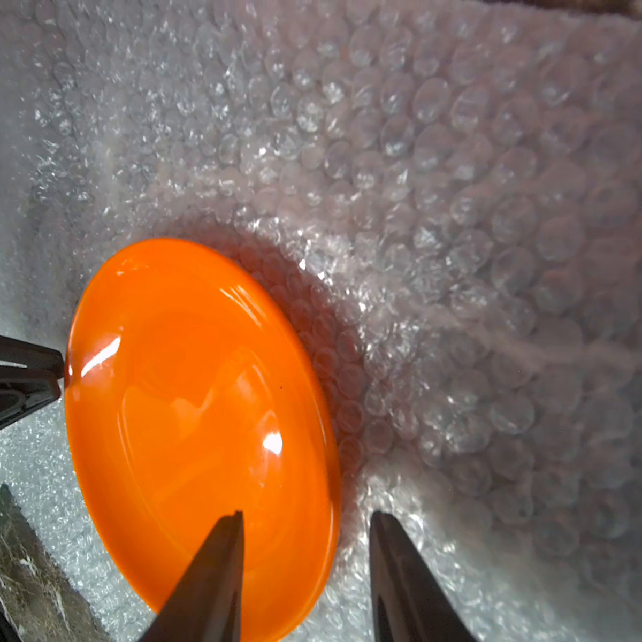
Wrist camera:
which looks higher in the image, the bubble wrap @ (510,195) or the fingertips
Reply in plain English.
In the image, the bubble wrap @ (510,195) appears higher than the fingertips.

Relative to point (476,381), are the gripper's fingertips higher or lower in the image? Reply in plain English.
In the image, the gripper's fingertips appear lower than point (476,381).

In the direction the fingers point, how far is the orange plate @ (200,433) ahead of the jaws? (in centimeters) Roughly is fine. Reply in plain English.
The gripper's remaining advance to be level with the orange plate @ (200,433) is 5 cm.

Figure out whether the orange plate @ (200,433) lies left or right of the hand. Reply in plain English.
To center on the orange plate @ (200,433), the arm must translate left.

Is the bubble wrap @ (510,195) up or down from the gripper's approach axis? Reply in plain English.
In the end effector's frame, pointing straight at the bubble wrap @ (510,195) requires the gripper to move up.

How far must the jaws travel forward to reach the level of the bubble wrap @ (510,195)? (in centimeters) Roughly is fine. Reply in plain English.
Depth-wise, along the approach, the bubble wrap @ (510,195) lies in front of the fingers by 3 cm.

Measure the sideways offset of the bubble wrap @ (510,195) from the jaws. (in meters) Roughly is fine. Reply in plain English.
Laterally, the bubble wrap @ (510,195) lies away from the gripper tips by 0.05 m to the right.

